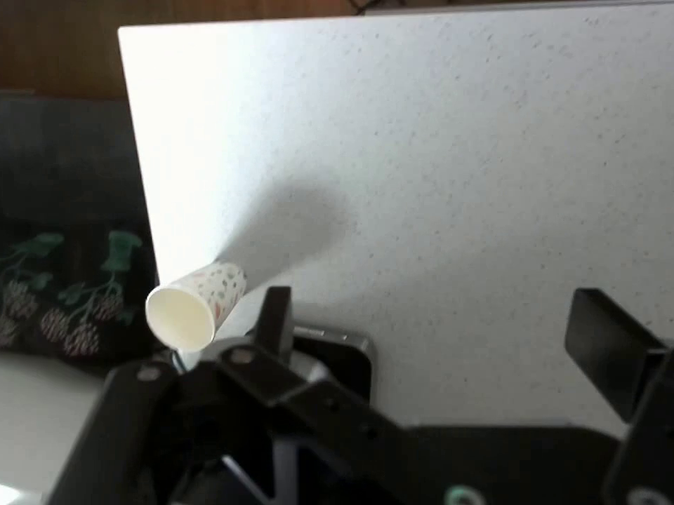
Of the two, the point at (36, 348) and the point at (309, 166), the farther is the point at (36, 348).
Measured from the camera, the point at (36, 141) sits behind the point at (604, 215) by 23.0 inches.
The distance from the camera to the point at (434, 64) is 20.1 inches.
Looking through the camera, the point at (590, 469) is about 3.4 inches away.
